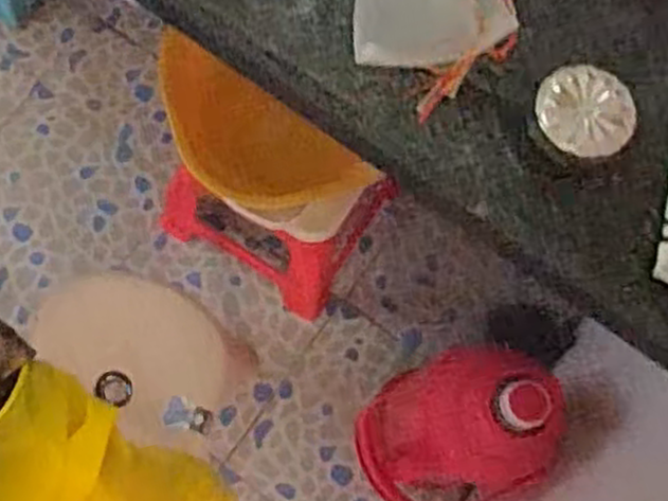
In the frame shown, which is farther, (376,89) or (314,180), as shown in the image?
(314,180)

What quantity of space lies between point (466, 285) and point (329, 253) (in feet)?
0.68

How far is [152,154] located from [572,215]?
83.7 cm

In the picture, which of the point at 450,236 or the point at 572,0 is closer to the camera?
the point at 572,0

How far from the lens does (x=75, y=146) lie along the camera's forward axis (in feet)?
3.95

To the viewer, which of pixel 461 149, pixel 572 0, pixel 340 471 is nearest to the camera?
pixel 461 149

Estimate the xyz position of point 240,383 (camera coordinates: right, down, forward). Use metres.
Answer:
(-0.134, 0.190, 1.144)

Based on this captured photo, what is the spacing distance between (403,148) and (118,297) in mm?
520

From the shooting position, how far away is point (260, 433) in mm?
1129

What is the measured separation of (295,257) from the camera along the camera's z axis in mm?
1196

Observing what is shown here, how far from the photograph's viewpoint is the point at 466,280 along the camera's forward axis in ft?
4.03

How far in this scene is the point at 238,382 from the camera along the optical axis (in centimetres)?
114.6

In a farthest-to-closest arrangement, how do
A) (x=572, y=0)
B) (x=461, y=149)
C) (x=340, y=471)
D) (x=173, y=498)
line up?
(x=340, y=471), (x=572, y=0), (x=461, y=149), (x=173, y=498)

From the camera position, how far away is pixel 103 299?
2.996 feet

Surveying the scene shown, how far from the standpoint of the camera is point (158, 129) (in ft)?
4.03

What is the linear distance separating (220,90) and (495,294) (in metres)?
0.57

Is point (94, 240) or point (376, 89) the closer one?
point (376, 89)

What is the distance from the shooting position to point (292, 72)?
509 mm

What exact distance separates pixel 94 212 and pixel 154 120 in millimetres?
173

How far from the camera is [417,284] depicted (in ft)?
3.99

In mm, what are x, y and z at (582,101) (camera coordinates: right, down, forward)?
(139, -85, 488)

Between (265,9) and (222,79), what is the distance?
1.169ft

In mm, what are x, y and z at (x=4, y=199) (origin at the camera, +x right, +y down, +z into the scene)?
(-498, -78, 1171)
